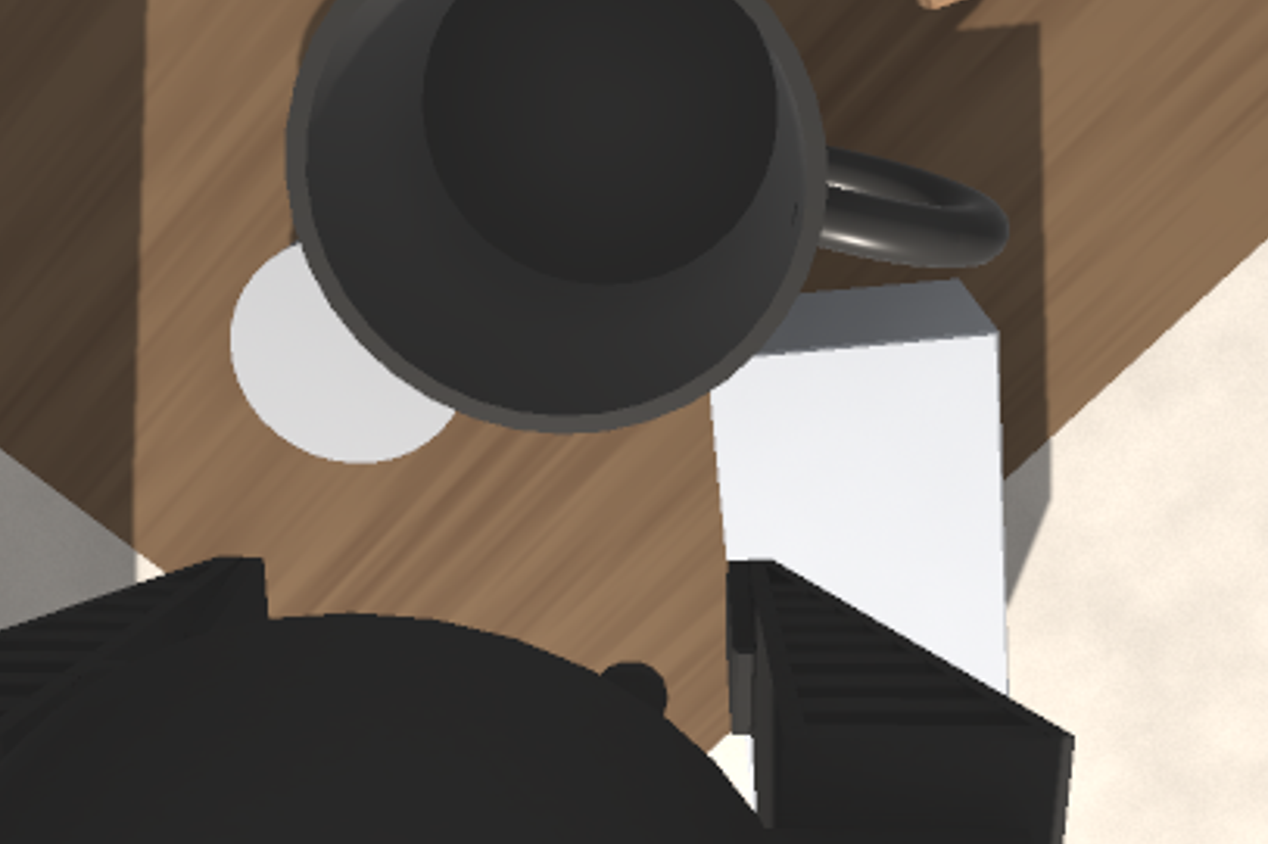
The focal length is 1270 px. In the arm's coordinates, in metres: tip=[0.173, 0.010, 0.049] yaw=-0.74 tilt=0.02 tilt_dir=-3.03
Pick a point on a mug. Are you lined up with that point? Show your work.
Mug: pixel (581, 169)
Going straight down, the gripper lands at: (555, 419)
Offset right in the image ≈ -0.003 m
Offset up in the image ≈ 0.026 m
Image right, in the arm's axes = (cos(yaw), sin(yaw)) = (cos(-0.74), sin(-0.74)) = (0.738, -0.674)
Image up, in the arm's axes = (-sin(yaw), cos(yaw)) = (0.674, 0.738)
Move = offset right × image right + offset up × image up = -0.003 × (0.738, -0.674) + 0.026 × (0.674, 0.738) = (0.015, 0.021) m
Goal = tip + move = (0.173, 0.010) + (0.015, 0.021) = (0.188, 0.031) m
Distance to move = √(0.015² + 0.021²) = 0.026 m
Lined up (within 0.02 m)? 0.026 ≥ 0.02, so no
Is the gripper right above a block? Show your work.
Block: pixel (877, 465)
Going straight down, the gripper lands at: (555, 419)
Offset right in the image ≈ 0.057 m
Offset up in the image ≈ -0.025 m
Image right, in the arm's axes = (cos(yaw), sin(yaw)) = (cos(-0.74), sin(-0.74)) = (0.738, -0.674)
Image up, in the arm's axes = (-sin(yaw), cos(yaw)) = (0.674, 0.738)
Move = offset right × image right + offset up × image up = 0.057 × (0.738, -0.674) + (-0.025) × (0.674, 0.738) = (0.025, -0.057) m
Goal = tip + move = (0.173, 0.010) + (0.025, -0.057) = (0.198, -0.047) m
Distance to move = √(0.025² + (-0.057)²) = 0.062 m
Lined up (within 0.02 m)? 0.062 ≥ 0.02, so no
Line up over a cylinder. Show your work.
Cylinder: pixel (322, 372)
Going straight down, the gripper lands at: (555, 419)
Offset right in the image ≈ -0.050 m
Offset up in the image ≈ -0.009 m (measured in the arm's xy plane; from this camera angle, the point appears above the landing spot)
Image right, in the arm's axes = (cos(yaw), sin(yaw)) = (cos(-0.74), sin(-0.74)) = (0.738, -0.674)
Image up, in the arm's axes = (-sin(yaw), cos(yaw)) = (0.674, 0.738)
Move = offset right × image right + offset up × image up = -0.050 × (0.738, -0.674) + (-0.009) × (0.674, 0.738) = (-0.043, 0.027) m
Goal = tip + move = (0.173, 0.010) + (-0.043, 0.027) = (0.130, 0.037) m
Distance to move = √((-0.043)² + 0.027²) = 0.051 m
Lined up already (within 0.02 m)? 0.051 ≥ 0.02, so no
